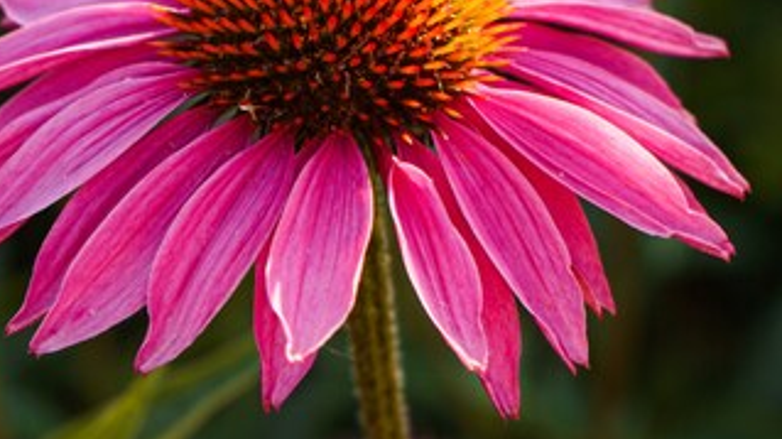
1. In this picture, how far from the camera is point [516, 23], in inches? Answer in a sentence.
From the viewpoint of this photo, point [516, 23] is 12.2 inches away.
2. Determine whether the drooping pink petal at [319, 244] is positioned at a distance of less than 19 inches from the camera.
yes
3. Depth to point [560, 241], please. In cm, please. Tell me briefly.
The depth of point [560, 241] is 28.3 centimetres.
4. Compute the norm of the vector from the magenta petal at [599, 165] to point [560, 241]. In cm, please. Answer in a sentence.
In the real scene, the magenta petal at [599, 165] and point [560, 241] are separated by 0.8 centimetres, point to point.
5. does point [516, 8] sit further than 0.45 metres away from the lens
no
